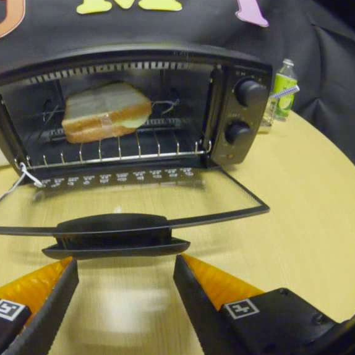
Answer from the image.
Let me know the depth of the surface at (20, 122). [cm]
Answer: Roughly 19 centimeters.
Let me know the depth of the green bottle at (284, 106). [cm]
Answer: Roughly 46 centimeters.
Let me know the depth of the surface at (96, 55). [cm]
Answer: Roughly 14 centimeters.
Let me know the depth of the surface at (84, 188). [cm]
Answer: Roughly 27 centimeters.
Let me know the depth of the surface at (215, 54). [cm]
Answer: Roughly 17 centimeters.
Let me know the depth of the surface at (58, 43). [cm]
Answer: Roughly 41 centimeters.
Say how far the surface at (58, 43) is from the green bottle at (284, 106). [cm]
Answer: I'd say 67 centimeters.
